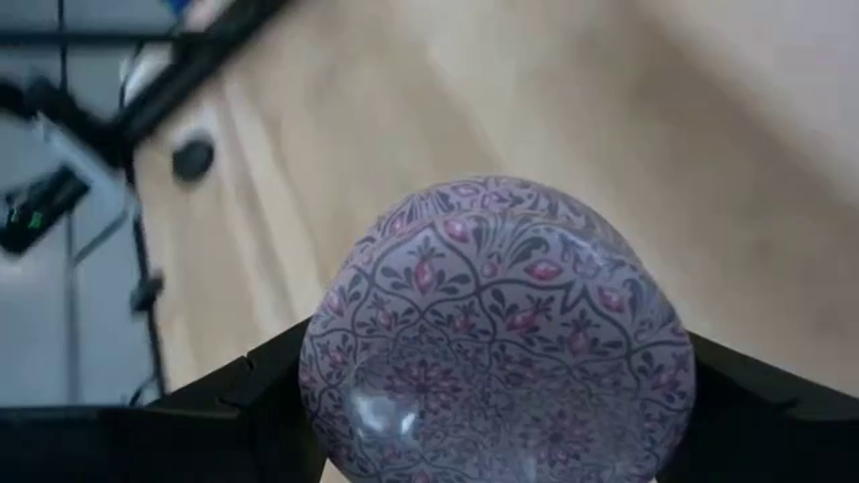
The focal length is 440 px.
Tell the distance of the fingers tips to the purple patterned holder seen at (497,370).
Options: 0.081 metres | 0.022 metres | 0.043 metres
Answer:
0.043 metres
